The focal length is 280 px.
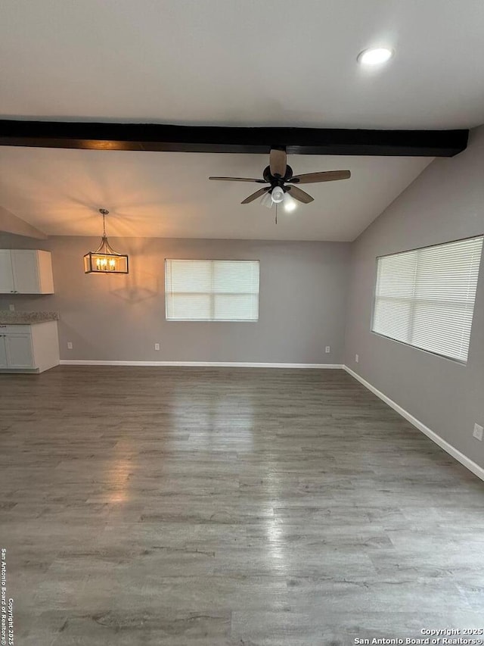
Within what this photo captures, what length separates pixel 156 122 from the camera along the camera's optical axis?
253 cm

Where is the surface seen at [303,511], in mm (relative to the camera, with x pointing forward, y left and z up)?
(1962, -434, -1327)

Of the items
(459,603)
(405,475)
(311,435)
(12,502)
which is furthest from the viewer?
(311,435)

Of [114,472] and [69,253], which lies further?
[69,253]

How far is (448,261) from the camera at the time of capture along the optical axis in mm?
2871

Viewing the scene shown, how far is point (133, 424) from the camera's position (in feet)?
10.3

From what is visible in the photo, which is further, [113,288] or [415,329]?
[113,288]

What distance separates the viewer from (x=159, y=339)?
5445 millimetres

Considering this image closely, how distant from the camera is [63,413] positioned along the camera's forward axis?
340 centimetres

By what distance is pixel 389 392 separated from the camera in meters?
3.83

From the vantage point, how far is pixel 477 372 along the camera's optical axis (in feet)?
8.00

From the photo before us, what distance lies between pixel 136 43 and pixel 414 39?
64.8 inches

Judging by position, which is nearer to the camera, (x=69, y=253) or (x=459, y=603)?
(x=459, y=603)

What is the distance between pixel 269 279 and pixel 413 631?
4.61 meters

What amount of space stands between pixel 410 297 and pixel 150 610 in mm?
3770

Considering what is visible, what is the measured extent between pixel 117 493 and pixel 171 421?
115 centimetres

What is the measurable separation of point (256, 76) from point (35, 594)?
10.9 ft

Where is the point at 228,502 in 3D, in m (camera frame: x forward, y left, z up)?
(2.03, 0.10, -1.30)

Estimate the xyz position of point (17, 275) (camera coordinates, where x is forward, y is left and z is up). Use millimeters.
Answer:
(4926, 3979, 843)

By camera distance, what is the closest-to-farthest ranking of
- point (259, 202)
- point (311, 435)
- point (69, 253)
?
point (311, 435) → point (259, 202) → point (69, 253)

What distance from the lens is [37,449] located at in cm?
264

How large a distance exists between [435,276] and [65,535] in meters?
3.95

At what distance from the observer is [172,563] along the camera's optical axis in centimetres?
158
